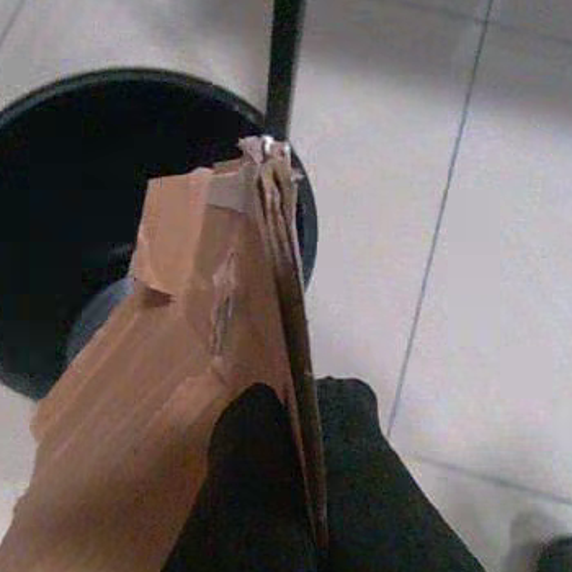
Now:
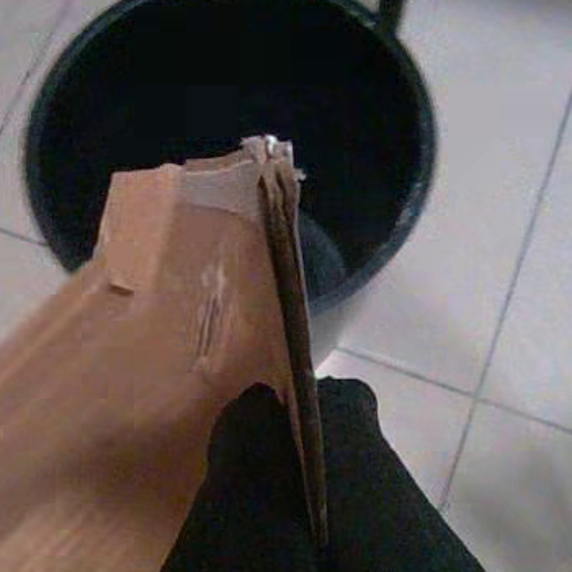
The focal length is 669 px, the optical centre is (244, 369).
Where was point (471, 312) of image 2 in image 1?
[375, 367]
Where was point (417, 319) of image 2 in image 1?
[325, 375]
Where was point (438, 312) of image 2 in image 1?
[344, 368]
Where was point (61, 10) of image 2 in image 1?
out of view
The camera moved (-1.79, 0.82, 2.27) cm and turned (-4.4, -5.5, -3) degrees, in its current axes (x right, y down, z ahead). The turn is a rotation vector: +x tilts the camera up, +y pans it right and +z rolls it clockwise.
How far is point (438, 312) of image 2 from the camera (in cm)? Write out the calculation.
Same point in image 1: (344, 368)
Lens distortion: small
Corrected for the turn = (344, 368) rotated by (4.4, 5.5, 3) degrees = (412, 323)
Parallax in x = 412 - 438 = -26 px
Pixels from centre = 412 - 244 = 168 px
Depth = (focal length * move right - pixels from centre * move ahead) / parallax = (669 * (-1.79) - 168 * 2.27) / (-26) = (-1197.51 - 381.36) / (-26) = -1578.87 / (-26) = 60.7 cm
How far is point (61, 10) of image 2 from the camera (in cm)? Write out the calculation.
Same point in image 1: out of view, so can't triangulate
Estimated depth: about 70.1 cm
